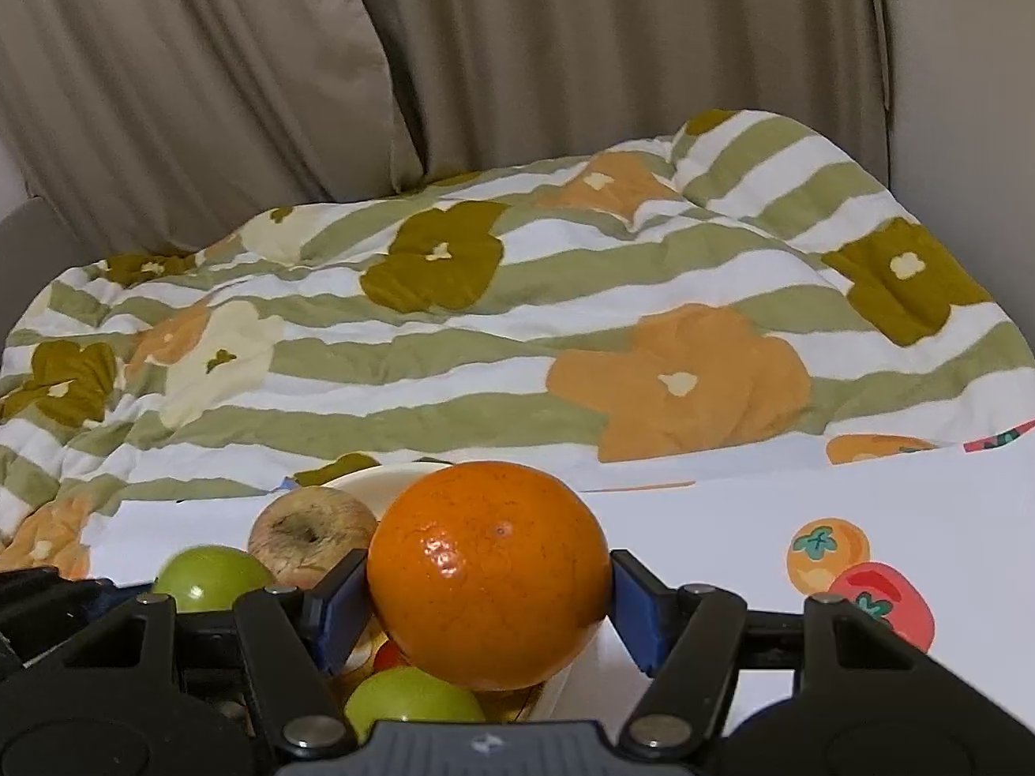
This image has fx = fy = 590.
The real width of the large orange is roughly 5.3 cm.
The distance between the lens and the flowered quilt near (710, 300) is 65.7 cm.
